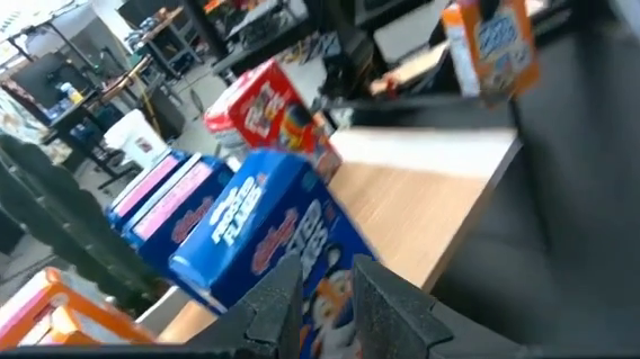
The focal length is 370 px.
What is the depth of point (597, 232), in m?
0.331
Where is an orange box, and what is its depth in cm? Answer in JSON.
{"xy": [56, 288], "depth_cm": 22.9}
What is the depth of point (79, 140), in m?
3.800
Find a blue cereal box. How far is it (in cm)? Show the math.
Location: (153, 176)
Endpoints: (110, 222), (177, 150)
Apparent span = √((177 - 110)² + (222 - 150)²) = 98 px
Actual span ≈ 6.7 cm
Depth = focal length × actual span / apparent span = 370 × 6.7 / 98 = 25.3 cm
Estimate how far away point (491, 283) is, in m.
0.352
